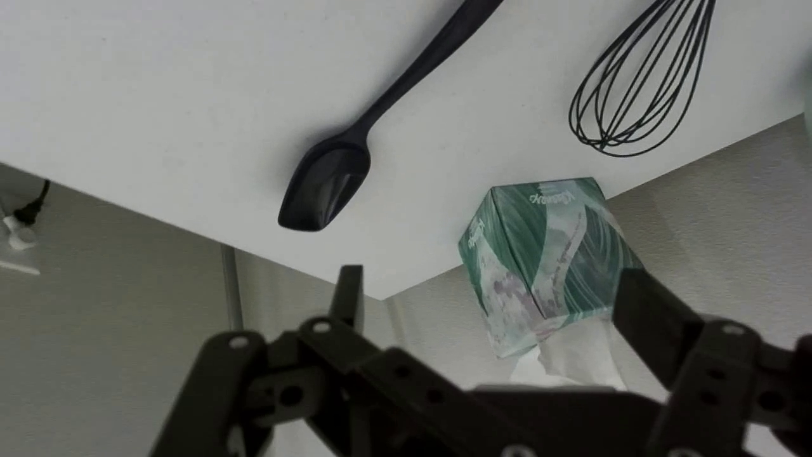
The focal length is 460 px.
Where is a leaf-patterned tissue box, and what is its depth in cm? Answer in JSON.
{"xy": [545, 252], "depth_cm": 40.1}
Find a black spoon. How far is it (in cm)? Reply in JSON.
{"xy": [331, 172], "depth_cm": 31.5}
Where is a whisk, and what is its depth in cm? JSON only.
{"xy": [613, 132], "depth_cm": 36.5}
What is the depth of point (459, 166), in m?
0.382
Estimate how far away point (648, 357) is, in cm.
13.9
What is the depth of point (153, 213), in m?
0.334
